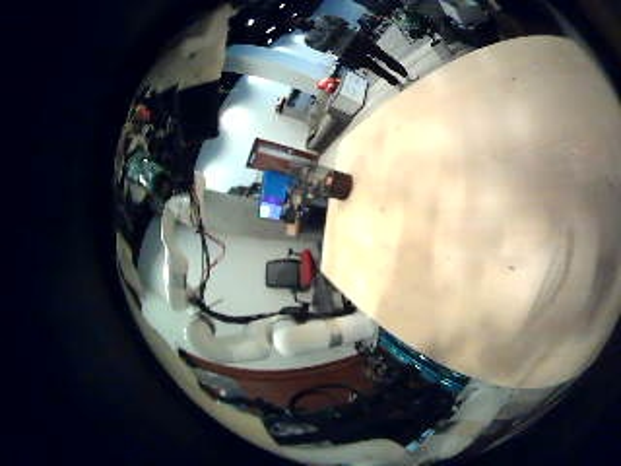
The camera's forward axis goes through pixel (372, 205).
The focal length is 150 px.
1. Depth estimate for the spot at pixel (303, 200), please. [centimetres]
132
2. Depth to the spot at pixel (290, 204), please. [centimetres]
178
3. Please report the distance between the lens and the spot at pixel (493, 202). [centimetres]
19
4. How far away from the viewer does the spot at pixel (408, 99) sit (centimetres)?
40
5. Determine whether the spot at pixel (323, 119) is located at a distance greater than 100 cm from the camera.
yes
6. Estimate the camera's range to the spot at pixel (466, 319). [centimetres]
18
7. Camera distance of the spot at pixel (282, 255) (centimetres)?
214
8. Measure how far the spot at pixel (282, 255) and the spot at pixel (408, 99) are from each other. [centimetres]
268
